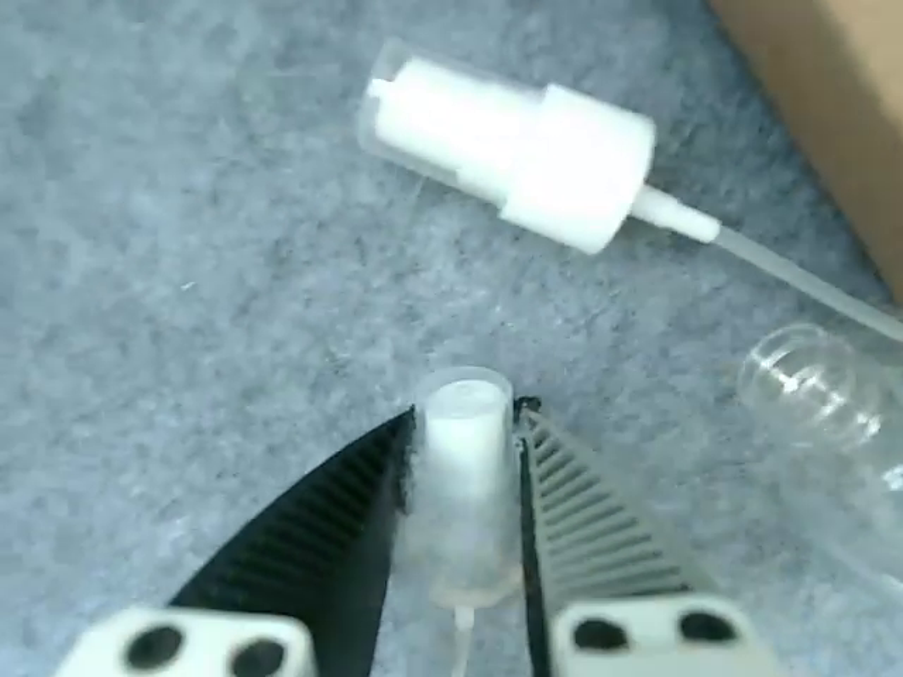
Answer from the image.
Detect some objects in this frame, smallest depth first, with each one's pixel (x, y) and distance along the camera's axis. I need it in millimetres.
- brown cardboard box: [833, 69]; 73 mm
- clear plastic bottle: [838, 409]; 131 mm

